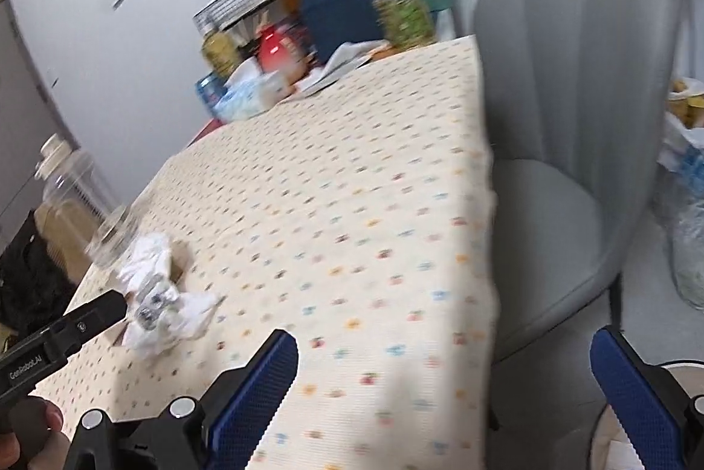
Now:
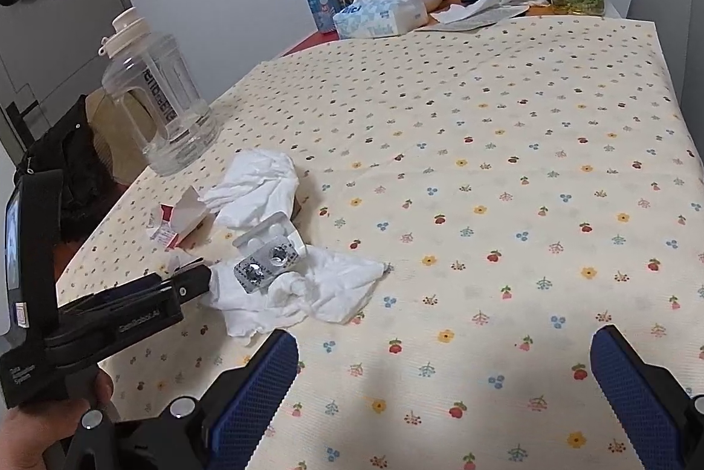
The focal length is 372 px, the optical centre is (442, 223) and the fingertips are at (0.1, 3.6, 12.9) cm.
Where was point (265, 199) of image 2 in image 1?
[152, 267]
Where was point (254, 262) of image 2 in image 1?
[145, 308]
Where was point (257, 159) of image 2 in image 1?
[148, 241]
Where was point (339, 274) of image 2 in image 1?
[193, 306]
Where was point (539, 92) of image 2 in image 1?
[346, 137]
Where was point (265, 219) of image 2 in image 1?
[151, 280]
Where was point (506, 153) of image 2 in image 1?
[306, 196]
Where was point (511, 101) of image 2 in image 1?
[324, 151]
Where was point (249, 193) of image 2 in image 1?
[144, 265]
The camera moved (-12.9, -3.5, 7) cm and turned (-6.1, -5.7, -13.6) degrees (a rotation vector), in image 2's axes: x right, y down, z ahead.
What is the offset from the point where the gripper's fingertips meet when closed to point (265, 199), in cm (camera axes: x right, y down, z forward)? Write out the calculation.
Same point in image 1: (152, 267)
Lens distortion: too large to triangulate
Depth ≈ 23.1 cm
Right of the camera ≈ -12.0 cm
Down from the camera ≈ -1.6 cm
From the fingertips = (right, down, depth) - fingertips = (-12.0, -1.6, 23.1) - (0.1, 3.6, 12.9) = (-12.1, -5.2, 10.2) cm
Would closing now pinch that exact spot? no
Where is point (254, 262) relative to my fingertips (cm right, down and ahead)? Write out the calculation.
Same point in image 1: (145, 308)
Lens distortion: large, but it mostly cancels out here
Without the rotation = (145, 308) rotated by (6.1, 5.7, 13.6) degrees = (197, 201)
Parallax in y = 201 - 262 = -61 px
Pixels from centre = 201 - 223 = -22 px
Depth = (focal length · move down - pixels from centre · move ahead) / parallax = (372 · (-3.5) - (-22) · 7) / (-61) = (-1302 - (-154)) / (-61) = -1148 / (-61) = 18.8 cm
Right of the camera ≈ -10.4 cm
Down from the camera ≈ 2.2 cm
From the fingertips = (right, down, depth) - fingertips = (-10.4, 2.2, 18.8) - (0.1, 3.6, 12.9) = (-10.5, -1.4, 5.9) cm
Would closing now pinch that exact spot? no
